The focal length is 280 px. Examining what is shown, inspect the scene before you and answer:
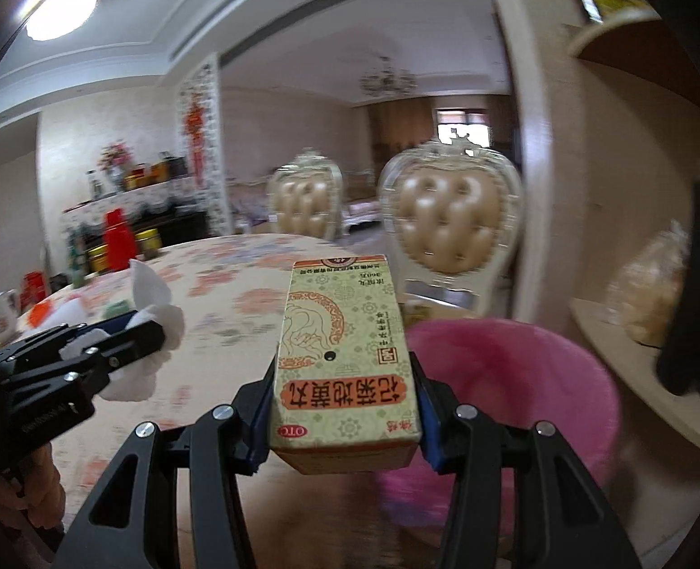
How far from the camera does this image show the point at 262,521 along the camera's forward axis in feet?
0.42

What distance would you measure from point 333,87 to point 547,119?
4.74m

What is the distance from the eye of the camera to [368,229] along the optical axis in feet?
14.80

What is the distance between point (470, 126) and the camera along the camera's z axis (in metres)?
4.19

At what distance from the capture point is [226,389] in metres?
0.25

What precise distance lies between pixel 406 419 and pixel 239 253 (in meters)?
0.79

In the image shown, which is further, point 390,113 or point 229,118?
point 390,113

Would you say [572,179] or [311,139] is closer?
[572,179]

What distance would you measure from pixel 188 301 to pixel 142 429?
1.591 ft

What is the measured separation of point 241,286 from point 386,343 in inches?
18.58

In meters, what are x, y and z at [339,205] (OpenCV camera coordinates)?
(-0.048, -0.382, 1.313)

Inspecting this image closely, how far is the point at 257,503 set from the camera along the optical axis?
0.14m

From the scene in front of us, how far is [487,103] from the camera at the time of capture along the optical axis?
12.140 feet

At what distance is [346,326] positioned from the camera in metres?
0.11

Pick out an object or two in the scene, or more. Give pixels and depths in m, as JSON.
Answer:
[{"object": "pink bin", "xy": [518, 387], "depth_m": 0.300}, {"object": "yellow-green medicine box", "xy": [343, 355], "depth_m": 0.102}]

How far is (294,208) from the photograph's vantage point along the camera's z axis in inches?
56.53

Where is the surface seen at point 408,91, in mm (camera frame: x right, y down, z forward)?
(822, -2704, 3152)

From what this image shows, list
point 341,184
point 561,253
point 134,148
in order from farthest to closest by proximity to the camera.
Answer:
point 134,148 → point 341,184 → point 561,253
